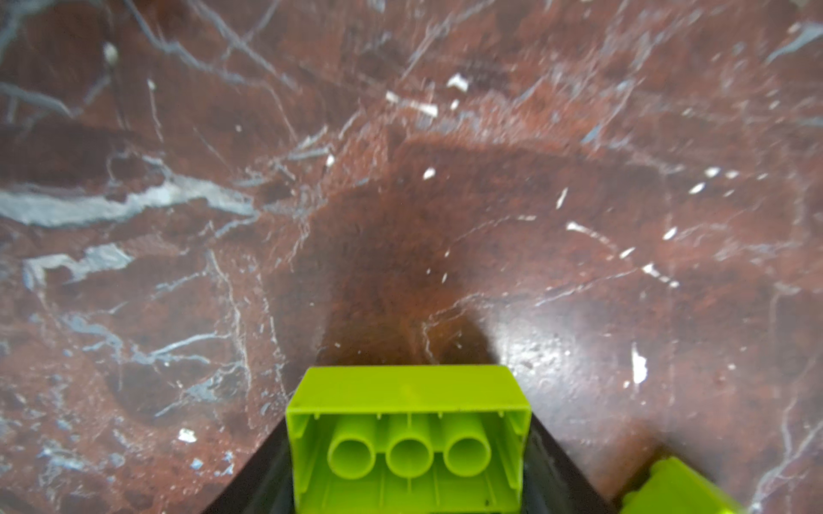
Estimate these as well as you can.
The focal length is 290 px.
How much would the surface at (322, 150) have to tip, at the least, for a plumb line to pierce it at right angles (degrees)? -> 0
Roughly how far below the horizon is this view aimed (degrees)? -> 78
